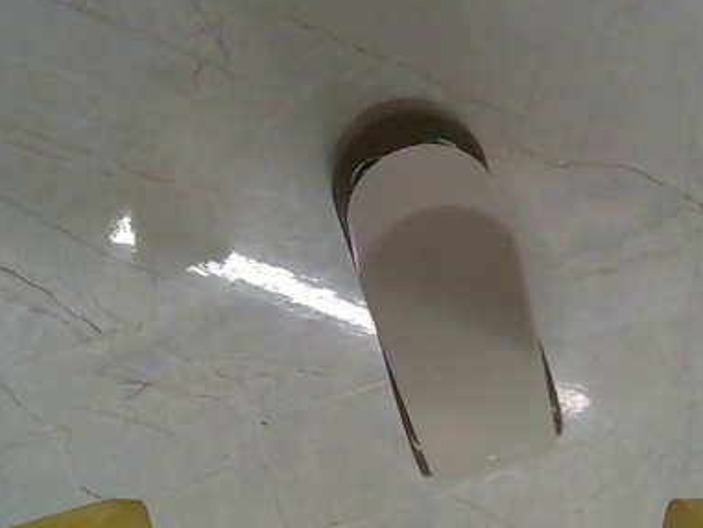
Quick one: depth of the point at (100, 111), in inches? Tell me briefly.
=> Maybe 4.9 inches.
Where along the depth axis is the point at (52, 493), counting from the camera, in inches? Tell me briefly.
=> 6.1 inches from the camera.
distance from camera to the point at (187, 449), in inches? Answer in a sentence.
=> The point at (187, 449) sits about 6.0 inches away.
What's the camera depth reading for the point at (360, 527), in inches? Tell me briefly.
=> About 6.5 inches from the camera.
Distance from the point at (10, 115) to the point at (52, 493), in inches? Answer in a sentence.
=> The distance is about 3.1 inches.
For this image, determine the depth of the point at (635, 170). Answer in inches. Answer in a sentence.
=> Its depth is about 5.3 inches.
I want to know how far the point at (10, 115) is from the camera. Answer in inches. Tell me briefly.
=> Maybe 4.9 inches.
